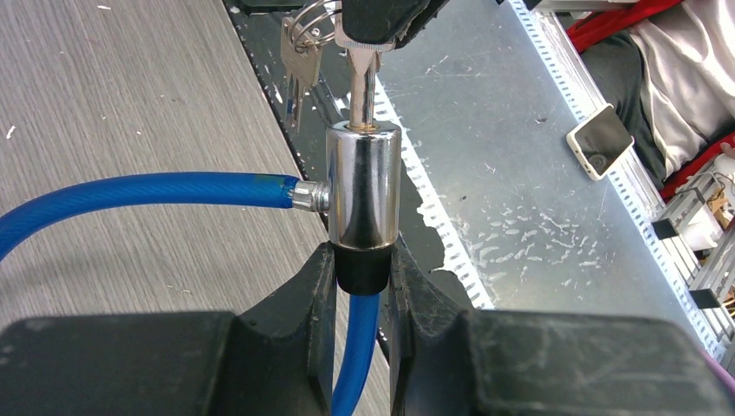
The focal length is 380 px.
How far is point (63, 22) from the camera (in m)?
0.28
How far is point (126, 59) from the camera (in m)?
0.29
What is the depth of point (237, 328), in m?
0.04
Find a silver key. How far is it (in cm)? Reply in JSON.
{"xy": [299, 55], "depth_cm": 11.3}
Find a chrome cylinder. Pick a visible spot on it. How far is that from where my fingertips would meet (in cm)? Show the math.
Where the fingertips would meet: at (359, 255), depth ≈ 14.9 cm
Chrome cylinder: at (363, 152), depth ≈ 11.2 cm
Forward = object depth − fingertip depth = 11.2 − 14.9 = -3.7 cm
Right of the fingertips ≈ 0.2 cm
Down from the fingertips ≈ -3.5 cm
Distance = √(forward² + right² + down²) = √((-3.7)² + 0.2² + (-3.5)²) = 5.1 cm
